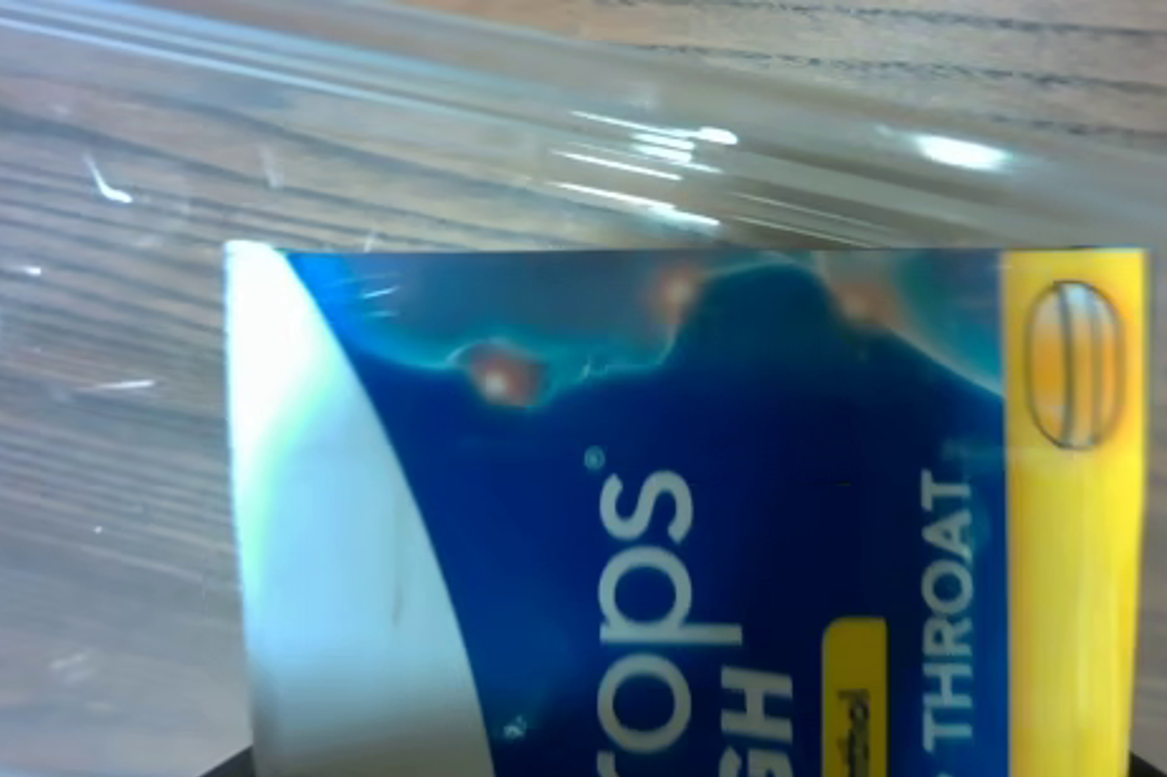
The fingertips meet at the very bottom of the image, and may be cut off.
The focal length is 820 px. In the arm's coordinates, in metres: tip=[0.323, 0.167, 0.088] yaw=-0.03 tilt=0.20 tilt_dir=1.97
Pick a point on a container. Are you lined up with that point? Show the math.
Container: at (117, 135)
Where the gripper would land: (719, 504)
Gap right in the image: about -0.136 m
Gap up in the image: about 0.081 m
Image right, in the arm's axes = (cos(yaw), sin(yaw)) = (cos(-0.03), sin(-0.03)) = (1.000, -0.030)
Image up, in the arm's axes = (-sin(yaw), cos(yaw)) = (0.030, 1.000)
Move = gap right * image right + gap up * image up = -0.136 * (1.000, -0.030) + 0.081 * (0.030, 1.000) = (-0.134, 0.085) m
New position = tip + move = (0.323, 0.167) + (-0.134, 0.085) = (0.189, 0.252) m
Distance to move = sqrt((-0.134)^2 + 0.085^2) = 0.159 m
Lined up (within 0.02 m)? 0.159 >= 0.02, so no
